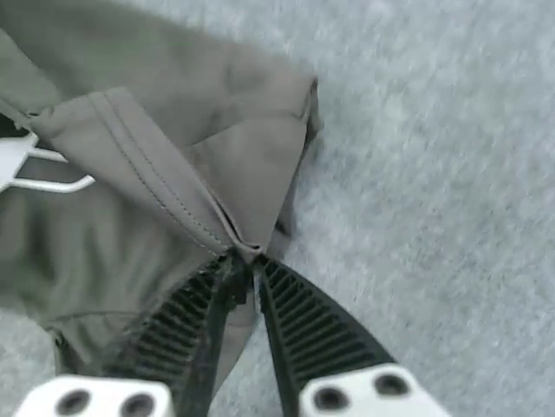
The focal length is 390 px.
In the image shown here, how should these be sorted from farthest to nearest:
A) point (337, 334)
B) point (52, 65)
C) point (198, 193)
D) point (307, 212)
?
1. point (307, 212)
2. point (52, 65)
3. point (198, 193)
4. point (337, 334)

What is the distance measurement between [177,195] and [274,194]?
0.07 meters

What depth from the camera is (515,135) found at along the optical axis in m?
0.29

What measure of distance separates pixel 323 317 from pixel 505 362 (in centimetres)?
29.5

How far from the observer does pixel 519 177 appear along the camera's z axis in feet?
0.97

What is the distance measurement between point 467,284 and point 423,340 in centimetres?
5.5

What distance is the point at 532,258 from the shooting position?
30.7 cm

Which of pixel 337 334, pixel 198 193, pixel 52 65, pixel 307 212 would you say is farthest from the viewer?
pixel 307 212

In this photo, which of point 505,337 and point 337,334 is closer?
point 337,334

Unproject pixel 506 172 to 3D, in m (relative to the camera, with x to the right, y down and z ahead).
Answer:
(0.174, -0.023, 0.293)

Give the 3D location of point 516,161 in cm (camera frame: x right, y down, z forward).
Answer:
(18.1, -3.2, 29.3)

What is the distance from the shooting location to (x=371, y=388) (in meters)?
0.08

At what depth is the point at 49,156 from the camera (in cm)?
22.5

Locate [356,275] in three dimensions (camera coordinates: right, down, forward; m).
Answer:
(0.061, 0.052, 0.284)

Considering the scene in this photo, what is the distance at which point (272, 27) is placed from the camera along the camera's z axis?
25.2 centimetres

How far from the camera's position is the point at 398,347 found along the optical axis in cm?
29.9

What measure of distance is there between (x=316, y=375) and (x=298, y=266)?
0.636 feet

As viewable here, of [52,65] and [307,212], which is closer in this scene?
[52,65]

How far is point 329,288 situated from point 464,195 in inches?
4.74

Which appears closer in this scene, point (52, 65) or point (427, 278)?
point (52, 65)

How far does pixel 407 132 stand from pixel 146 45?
0.580ft

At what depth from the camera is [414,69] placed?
268 millimetres

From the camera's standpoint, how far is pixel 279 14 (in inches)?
9.89
